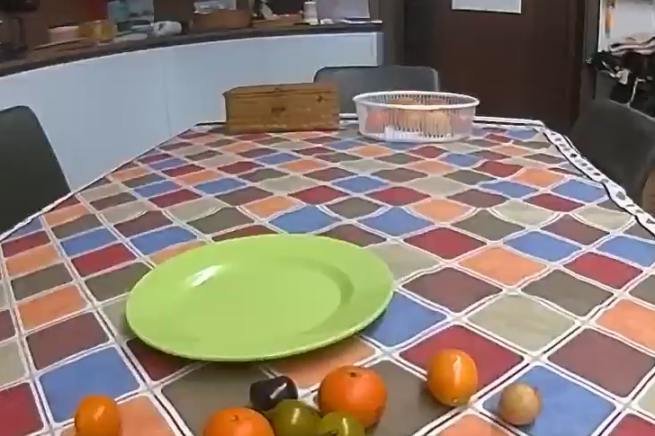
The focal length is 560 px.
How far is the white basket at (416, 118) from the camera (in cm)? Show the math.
Actual size: about 23.6 cm
Edges: (357, 116), (473, 116)
Size in the image = 473 - 357 = 116 px
Distance from the camera = focal length * actual size / size in the image = 560 * 23.6 / 116 = 113.9 cm
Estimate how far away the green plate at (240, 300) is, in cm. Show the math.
Actual size: about 21.9 cm
Edges: (125, 311), (392, 284)
Size in the image = sqrt((392 - 125)^2 + (311 - 284)^2) = 268 px
Distance from the camera = focal length * actual size / size in the image = 560 * 21.9 / 268 = 45.8 cm
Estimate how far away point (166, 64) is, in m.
2.04
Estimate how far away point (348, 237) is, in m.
0.60
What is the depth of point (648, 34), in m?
2.08
